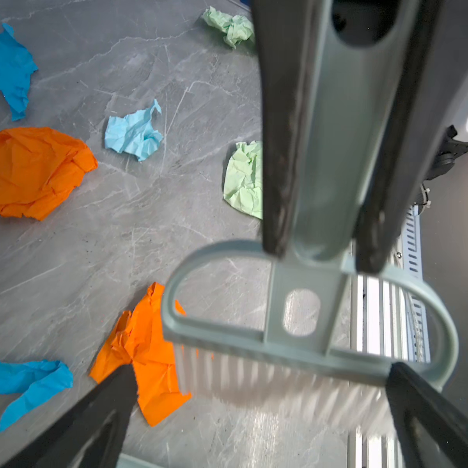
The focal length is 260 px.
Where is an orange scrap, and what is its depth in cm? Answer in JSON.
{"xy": [13, 172], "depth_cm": 24.6}
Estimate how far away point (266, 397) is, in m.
0.110
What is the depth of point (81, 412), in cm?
6.9
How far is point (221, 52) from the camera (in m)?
0.423
